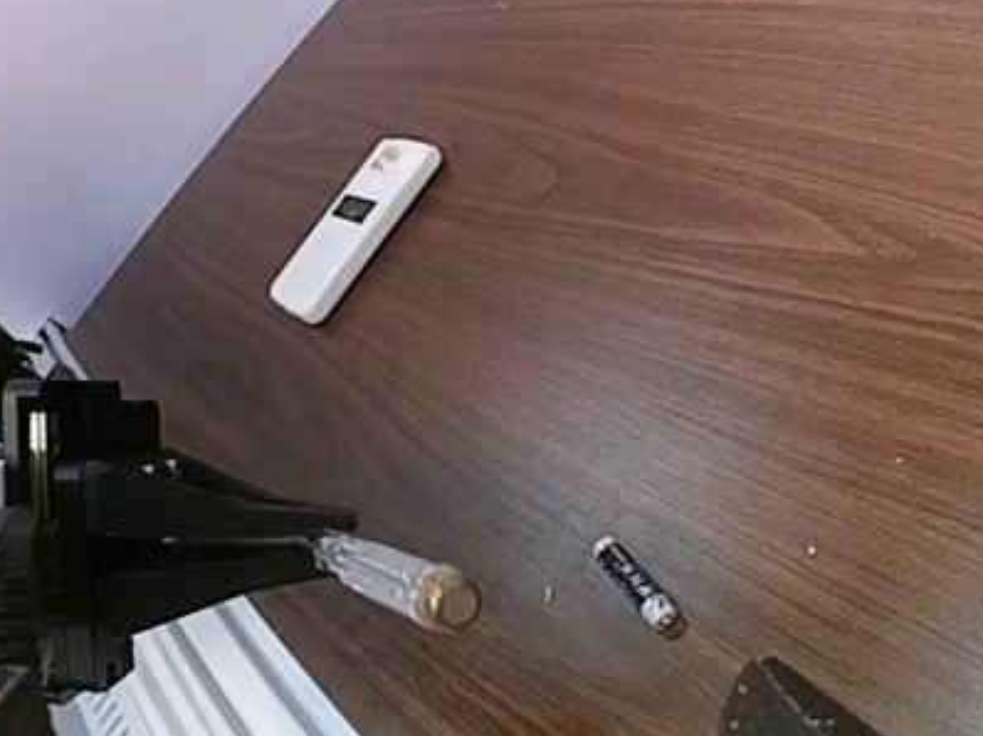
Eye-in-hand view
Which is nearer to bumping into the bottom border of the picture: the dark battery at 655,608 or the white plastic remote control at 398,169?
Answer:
the dark battery
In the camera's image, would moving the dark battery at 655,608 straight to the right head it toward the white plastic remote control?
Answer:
no
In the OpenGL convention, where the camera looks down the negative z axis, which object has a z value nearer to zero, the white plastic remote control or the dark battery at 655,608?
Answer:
the dark battery
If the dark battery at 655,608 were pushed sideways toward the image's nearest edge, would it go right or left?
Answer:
right
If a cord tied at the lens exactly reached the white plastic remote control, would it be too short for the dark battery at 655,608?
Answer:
no
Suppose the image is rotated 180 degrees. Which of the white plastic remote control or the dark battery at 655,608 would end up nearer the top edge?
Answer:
the dark battery
